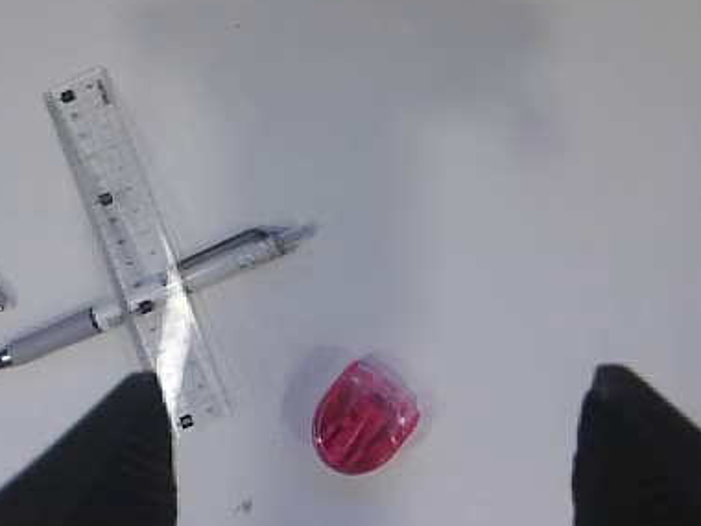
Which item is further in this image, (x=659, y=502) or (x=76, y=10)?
(x=76, y=10)

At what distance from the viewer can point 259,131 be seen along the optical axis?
1.272 feet

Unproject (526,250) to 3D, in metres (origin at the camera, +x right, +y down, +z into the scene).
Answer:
(0.073, -0.005, 0.376)

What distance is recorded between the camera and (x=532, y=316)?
0.38m

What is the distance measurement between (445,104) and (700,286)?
128 millimetres

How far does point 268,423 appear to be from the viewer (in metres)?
0.39

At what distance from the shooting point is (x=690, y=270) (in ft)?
1.21

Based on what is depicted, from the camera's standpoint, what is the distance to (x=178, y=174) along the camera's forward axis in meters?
0.39

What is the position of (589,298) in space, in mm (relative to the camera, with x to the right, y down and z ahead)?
(99, 14, 373)

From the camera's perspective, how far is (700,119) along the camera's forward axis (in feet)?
1.21

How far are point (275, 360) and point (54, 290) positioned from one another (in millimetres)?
101

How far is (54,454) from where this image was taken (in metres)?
0.10

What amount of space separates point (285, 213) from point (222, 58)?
0.07m

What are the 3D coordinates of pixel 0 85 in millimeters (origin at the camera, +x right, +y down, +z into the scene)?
(-153, -78, 400)

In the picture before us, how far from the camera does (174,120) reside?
1.285 feet

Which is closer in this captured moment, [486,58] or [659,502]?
[659,502]

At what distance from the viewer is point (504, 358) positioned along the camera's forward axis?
377mm

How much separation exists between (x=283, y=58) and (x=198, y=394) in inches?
5.81

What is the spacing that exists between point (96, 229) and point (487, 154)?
17.0 centimetres

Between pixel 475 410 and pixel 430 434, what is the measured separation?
0.02 metres

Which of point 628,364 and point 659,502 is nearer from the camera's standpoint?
point 659,502
